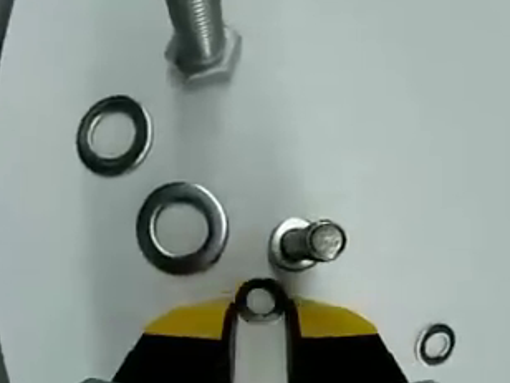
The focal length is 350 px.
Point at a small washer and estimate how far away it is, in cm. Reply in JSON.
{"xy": [194, 196], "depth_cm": 13.9}
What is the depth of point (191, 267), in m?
0.131
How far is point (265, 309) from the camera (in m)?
0.126
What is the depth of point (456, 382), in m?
0.112
